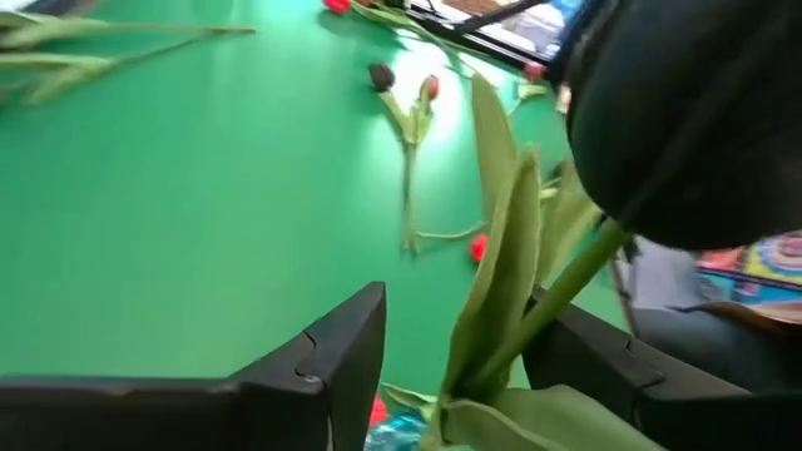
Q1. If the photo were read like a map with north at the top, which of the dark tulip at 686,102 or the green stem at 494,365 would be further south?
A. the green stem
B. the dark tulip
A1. A

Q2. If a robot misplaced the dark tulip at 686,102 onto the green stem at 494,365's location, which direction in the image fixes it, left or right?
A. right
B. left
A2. A

